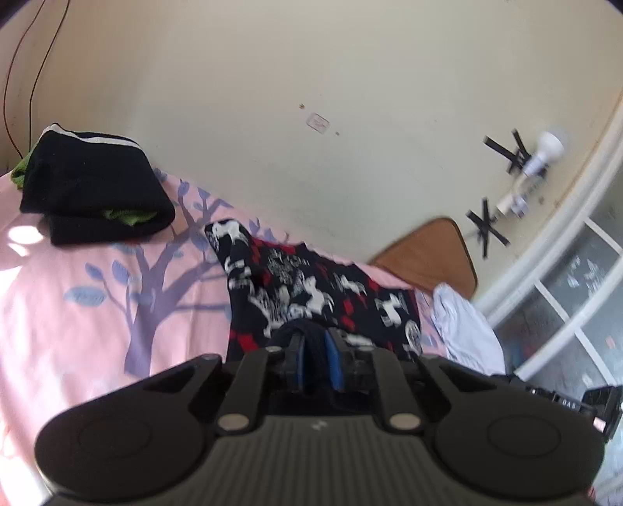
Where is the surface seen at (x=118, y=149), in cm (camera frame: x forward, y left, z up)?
(31.8, 28.8, 17.1)

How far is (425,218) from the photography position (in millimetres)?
628

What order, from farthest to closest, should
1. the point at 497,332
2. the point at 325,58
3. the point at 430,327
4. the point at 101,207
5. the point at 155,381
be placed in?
the point at 497,332
the point at 430,327
the point at 325,58
the point at 101,207
the point at 155,381

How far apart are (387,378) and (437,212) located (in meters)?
0.622

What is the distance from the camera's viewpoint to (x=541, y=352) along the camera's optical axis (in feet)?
2.092

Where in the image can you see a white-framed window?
[565, 292]

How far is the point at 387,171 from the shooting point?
0.537 metres

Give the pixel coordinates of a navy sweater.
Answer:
[316,345]

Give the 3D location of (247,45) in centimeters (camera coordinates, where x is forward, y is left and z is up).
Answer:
(34.4, 11.0, 34.8)

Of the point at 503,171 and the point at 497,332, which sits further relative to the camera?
the point at 497,332

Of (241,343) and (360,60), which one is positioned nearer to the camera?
(241,343)

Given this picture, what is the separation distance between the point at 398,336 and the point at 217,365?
41.5 cm

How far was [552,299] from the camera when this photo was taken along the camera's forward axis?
696 millimetres

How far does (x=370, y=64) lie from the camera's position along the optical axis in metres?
0.399

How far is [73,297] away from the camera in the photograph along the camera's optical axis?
0.647ft

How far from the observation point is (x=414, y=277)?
2.313 ft

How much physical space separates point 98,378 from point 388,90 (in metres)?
0.567

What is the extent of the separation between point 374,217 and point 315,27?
39.7 cm

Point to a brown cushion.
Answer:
[432,249]

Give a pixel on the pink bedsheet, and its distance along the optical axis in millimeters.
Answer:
[78,311], 192 millimeters

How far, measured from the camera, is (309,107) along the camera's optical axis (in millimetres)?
433
